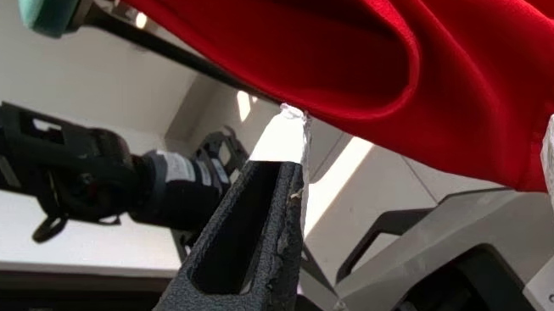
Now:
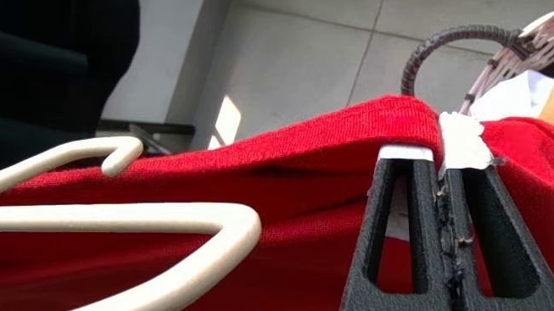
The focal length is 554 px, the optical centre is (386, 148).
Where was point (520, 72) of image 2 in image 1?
out of view
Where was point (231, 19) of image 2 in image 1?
out of view
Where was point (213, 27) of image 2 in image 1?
out of view
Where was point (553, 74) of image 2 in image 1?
out of view
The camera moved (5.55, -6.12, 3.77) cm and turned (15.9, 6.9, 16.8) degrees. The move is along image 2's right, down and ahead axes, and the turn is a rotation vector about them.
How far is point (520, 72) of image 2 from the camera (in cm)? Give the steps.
In image 1: out of view, so can't triangulate
Depth: about 51.6 cm
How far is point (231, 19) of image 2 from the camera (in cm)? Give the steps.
In image 1: out of view, so can't triangulate
Depth: about 156.6 cm
